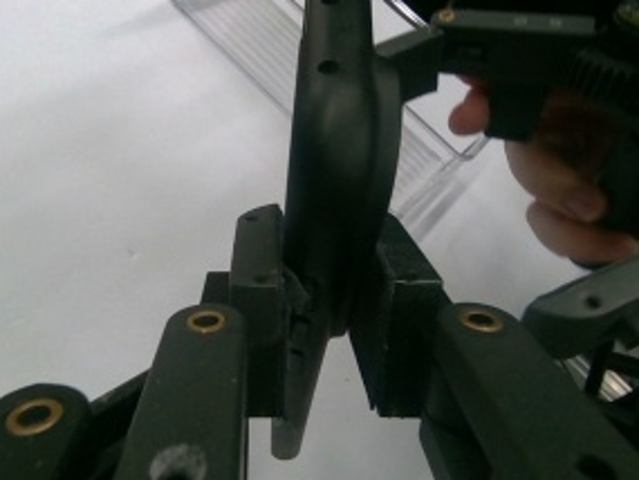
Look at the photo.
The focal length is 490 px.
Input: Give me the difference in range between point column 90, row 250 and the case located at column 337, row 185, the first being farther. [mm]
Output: 169 millimeters.
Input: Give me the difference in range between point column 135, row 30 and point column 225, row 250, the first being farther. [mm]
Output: 53 millimeters.
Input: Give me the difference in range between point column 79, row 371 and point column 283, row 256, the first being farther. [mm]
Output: 125 millimeters.
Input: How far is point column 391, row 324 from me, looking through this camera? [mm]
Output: 79 millimeters.
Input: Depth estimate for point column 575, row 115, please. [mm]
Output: 205 millimeters.
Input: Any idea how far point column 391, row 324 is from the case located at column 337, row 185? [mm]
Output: 24 millimeters.
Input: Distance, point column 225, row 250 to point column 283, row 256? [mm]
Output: 201 millimeters.
